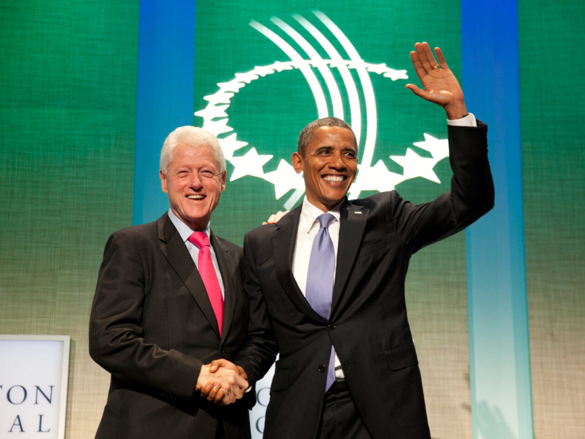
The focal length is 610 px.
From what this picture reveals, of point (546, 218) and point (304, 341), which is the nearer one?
point (304, 341)

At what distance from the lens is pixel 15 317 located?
131 inches

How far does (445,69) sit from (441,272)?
1613 millimetres

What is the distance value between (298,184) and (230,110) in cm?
57

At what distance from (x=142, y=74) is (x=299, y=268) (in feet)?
6.55

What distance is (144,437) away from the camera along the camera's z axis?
72.5 inches

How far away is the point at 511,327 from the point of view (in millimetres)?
3294

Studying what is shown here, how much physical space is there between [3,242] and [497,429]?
9.43ft

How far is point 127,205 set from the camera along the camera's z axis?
11.2ft

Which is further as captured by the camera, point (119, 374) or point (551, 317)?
point (551, 317)

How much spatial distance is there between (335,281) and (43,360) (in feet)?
6.75

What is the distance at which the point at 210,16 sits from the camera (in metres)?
3.55

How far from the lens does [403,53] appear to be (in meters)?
3.52

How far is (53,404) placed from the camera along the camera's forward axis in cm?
321

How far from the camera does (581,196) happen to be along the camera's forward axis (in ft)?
11.3

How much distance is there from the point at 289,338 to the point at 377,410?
0.35 m

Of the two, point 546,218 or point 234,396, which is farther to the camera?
point 546,218

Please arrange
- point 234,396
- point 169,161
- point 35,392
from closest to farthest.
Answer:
point 234,396
point 169,161
point 35,392

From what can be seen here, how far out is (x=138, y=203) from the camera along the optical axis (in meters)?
3.39

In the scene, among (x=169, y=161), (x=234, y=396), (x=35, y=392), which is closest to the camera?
(x=234, y=396)

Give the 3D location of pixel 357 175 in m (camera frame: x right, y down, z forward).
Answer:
(0.36, -0.25, 3.37)

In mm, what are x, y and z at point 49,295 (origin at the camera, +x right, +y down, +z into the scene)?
(-1332, 418, 3349)

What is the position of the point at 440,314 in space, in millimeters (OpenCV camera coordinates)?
(803, 515, 3302)
